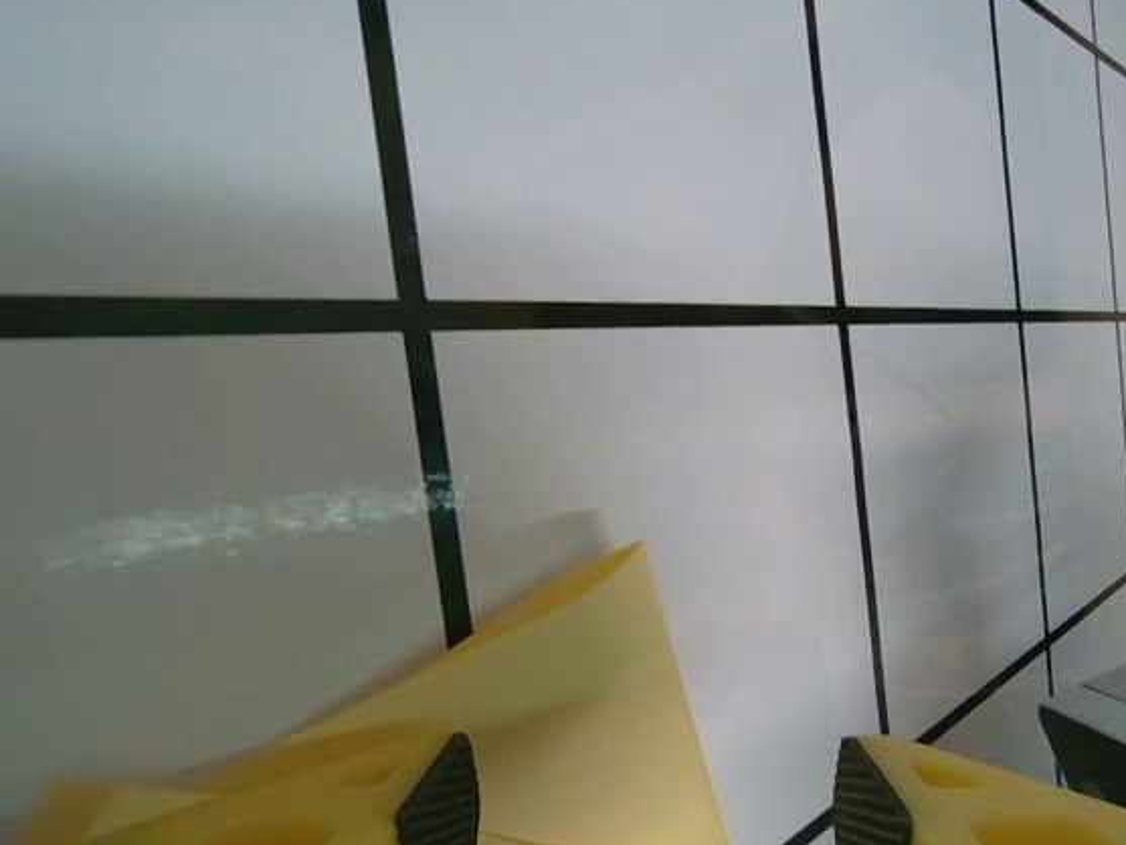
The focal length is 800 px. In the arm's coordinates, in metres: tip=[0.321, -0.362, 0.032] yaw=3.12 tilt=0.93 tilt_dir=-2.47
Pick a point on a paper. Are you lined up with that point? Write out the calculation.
Paper: pixel (577, 720)
Where the gripper would land if lowered straight down: (538, 738)
Gap right in the picture ≈ 0.007 m
Gap up in the picture ≈ 0.001 m
Picture right, in the arm's axes = (cos(yaw), sin(yaw)) = (cos(3.12), sin(3.12)) = (-1.000, 0.022)
Picture up, in the arm's axes = (-sin(yaw), cos(yaw)) = (-0.022, -1.000)
Move = gap right × picture right + gap up × picture up = 0.007 × (-1.000, 0.022) + 0.001 × (-0.022, -1.000) = (-0.007, -0.001) m
Target = tip + move = (0.321, -0.362) + (-0.007, -0.001) = (0.314, -0.363) m
Distance to move = √((-0.007)² + (-0.001)²) = 0.007 m
Lined up (within 0.02 m)? 0.007 < 0.02, so yes
